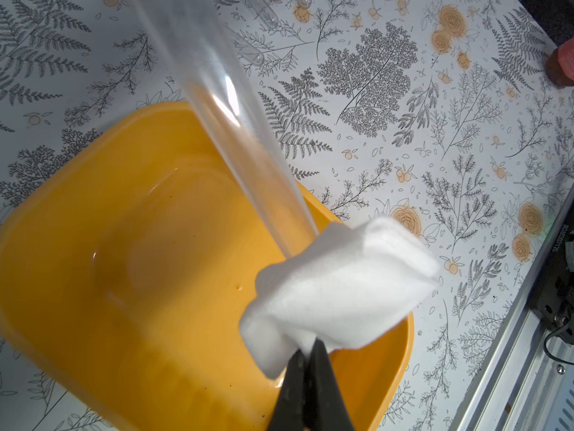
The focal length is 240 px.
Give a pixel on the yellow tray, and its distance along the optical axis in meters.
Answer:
[106, 260], 0.201 meters

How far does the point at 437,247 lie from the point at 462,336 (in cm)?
9.0

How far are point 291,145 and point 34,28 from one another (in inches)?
9.39

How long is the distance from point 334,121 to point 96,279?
25.0 centimetres

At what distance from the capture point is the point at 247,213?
8.87 inches

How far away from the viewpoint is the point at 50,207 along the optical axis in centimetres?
15.2

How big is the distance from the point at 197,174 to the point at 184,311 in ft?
0.36

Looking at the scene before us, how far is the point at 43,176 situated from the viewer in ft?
0.69

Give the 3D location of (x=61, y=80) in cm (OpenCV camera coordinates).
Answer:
(-19.2, -10.9, 22.2)

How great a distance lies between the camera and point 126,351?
0.17m

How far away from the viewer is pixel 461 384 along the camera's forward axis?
236mm

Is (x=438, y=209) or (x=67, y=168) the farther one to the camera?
(x=438, y=209)

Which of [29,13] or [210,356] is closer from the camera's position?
[210,356]

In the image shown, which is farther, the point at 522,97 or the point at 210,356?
the point at 522,97

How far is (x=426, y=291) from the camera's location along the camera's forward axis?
0.08m

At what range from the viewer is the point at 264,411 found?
0.20 m

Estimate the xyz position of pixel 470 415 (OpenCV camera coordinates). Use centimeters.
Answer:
(18.7, 19.1, 23.4)

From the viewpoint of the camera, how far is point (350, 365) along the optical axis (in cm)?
20.1

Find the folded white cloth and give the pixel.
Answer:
[340, 283]
